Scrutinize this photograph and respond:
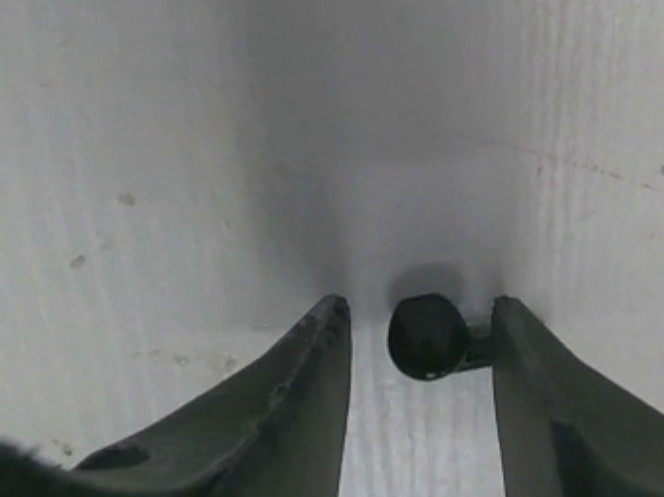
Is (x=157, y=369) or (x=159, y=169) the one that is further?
(x=157, y=369)

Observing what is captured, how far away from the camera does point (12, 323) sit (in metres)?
0.16

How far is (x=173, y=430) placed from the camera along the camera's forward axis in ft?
0.28

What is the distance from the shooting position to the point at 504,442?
12.5 centimetres

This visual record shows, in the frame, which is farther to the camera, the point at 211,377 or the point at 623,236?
the point at 211,377

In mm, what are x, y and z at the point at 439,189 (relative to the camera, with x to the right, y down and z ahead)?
(20, -11, 141)

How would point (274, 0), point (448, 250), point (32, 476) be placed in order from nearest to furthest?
point (32, 476) → point (274, 0) → point (448, 250)

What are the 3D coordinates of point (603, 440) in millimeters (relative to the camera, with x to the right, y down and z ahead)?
(28, 20, 78)

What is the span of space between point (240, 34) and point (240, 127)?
0.65 inches

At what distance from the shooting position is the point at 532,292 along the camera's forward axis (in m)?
0.15

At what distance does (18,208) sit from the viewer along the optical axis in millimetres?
148

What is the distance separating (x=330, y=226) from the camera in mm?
146

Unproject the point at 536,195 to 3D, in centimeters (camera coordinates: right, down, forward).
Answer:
(3.8, -1.0, 14.0)

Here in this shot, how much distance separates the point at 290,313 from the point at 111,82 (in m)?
0.05

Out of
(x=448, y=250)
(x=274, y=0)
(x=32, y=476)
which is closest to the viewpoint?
(x=32, y=476)

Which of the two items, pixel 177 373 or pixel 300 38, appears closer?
pixel 300 38

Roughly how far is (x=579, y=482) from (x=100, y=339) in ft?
0.38

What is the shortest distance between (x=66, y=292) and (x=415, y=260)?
6.7 cm

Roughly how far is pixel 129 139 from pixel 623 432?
97 mm

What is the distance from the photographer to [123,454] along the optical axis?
0.257 feet

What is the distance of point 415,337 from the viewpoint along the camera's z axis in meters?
0.15

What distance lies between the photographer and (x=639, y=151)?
135 millimetres

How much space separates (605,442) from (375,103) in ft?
0.25
